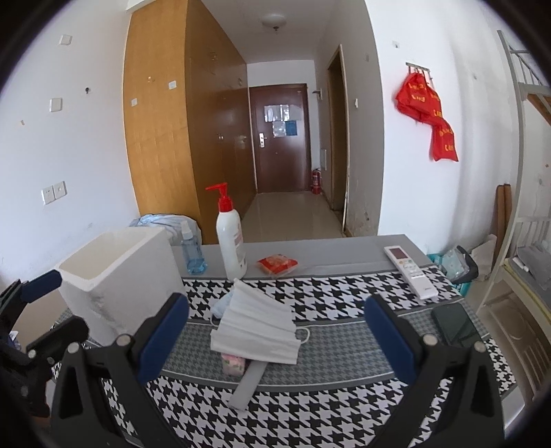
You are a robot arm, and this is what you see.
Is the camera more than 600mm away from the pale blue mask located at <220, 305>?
No.
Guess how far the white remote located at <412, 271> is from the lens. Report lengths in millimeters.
373
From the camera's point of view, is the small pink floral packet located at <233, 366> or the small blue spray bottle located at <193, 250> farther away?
small blue spray bottle
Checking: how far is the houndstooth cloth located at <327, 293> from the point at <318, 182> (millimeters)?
3461
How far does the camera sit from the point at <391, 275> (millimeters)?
400
